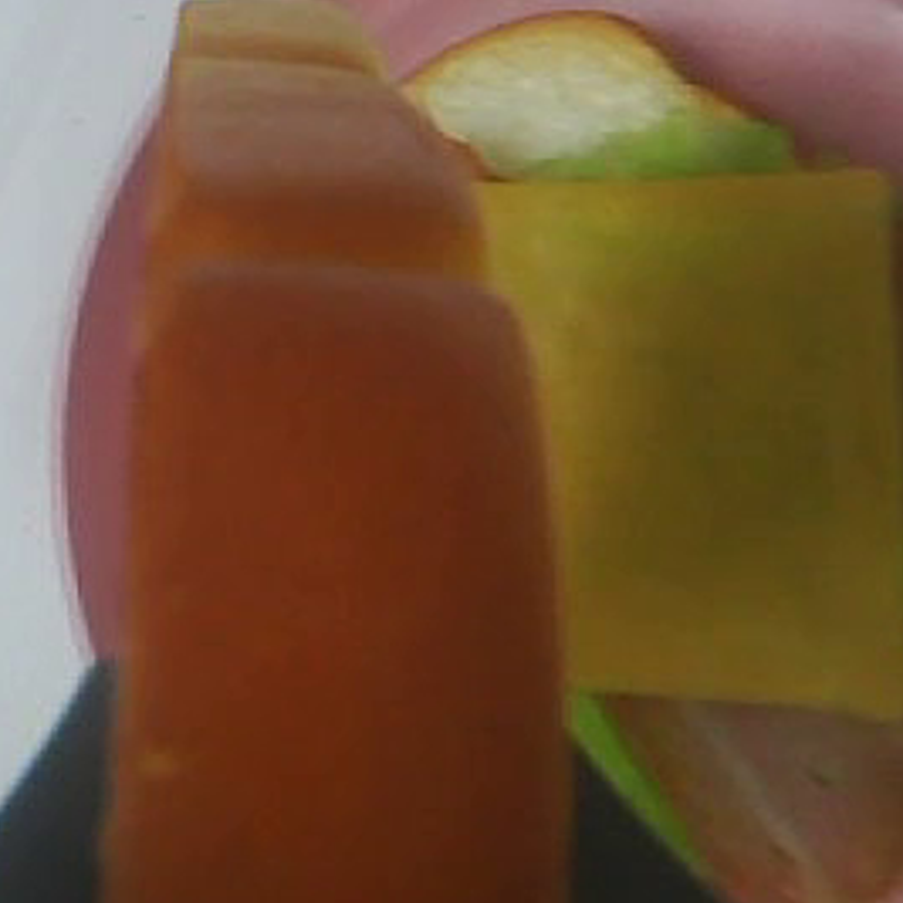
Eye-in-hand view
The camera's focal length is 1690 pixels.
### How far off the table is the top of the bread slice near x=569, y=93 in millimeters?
24

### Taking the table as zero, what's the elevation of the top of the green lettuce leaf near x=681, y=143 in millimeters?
25

